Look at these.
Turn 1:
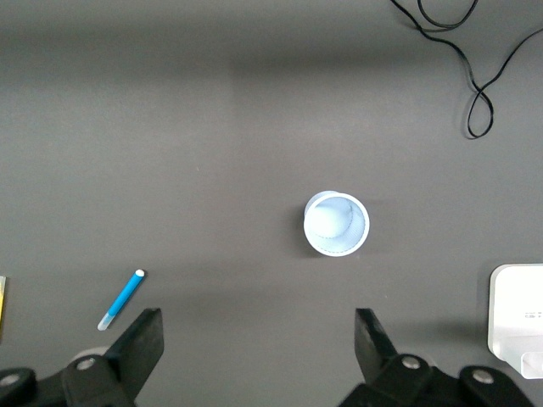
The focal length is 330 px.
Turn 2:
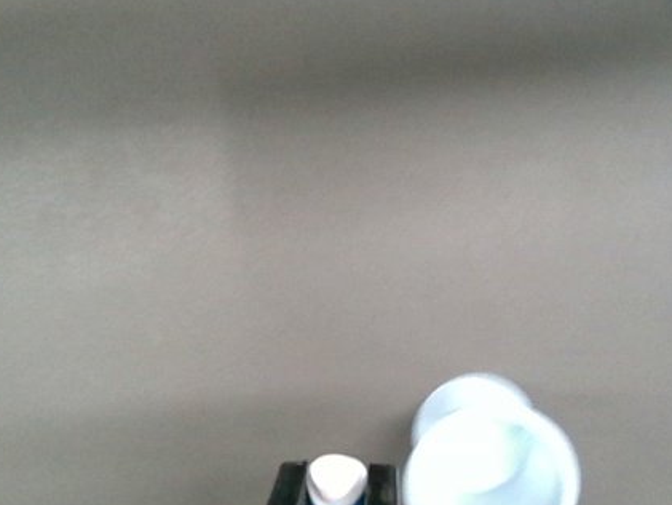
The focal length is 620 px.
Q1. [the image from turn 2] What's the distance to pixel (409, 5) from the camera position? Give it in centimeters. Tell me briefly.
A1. Approximately 42.4 cm.

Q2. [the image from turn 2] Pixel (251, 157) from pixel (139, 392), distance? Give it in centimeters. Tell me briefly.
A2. Looks like 18.4 cm.

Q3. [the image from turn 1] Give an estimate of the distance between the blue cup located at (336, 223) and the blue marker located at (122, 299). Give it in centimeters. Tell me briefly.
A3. Straight line: 39.1 cm.

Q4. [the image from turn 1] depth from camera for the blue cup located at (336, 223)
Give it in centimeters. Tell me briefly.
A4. Looks like 54.5 cm.

